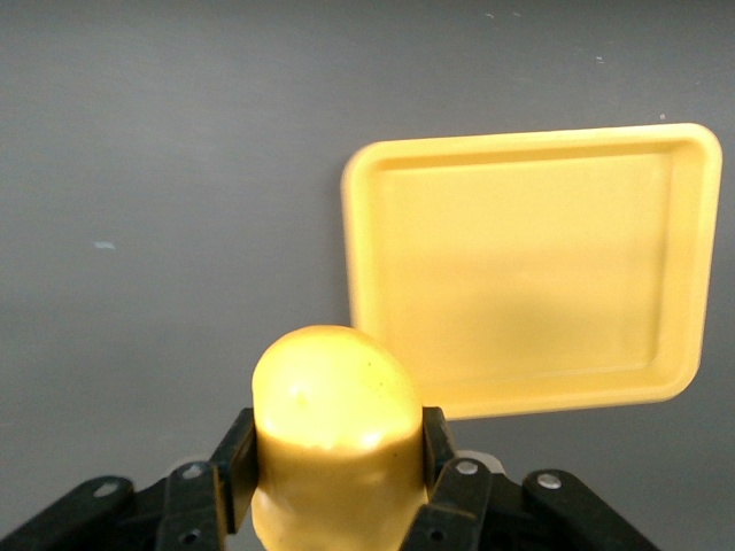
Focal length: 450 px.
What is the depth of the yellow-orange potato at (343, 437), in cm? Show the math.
Actual span ≈ 5.3 cm
Opposite edges: (258, 439), (421, 437)
Apparent span = √((421 - 258)² + (439 - 437)²) = 163 px
Depth = focal length · actual span / apparent span = 450 · 5.3 / 163 = 14.6 cm
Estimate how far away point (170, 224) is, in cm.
40.8
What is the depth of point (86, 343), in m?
0.431
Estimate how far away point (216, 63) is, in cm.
37.9
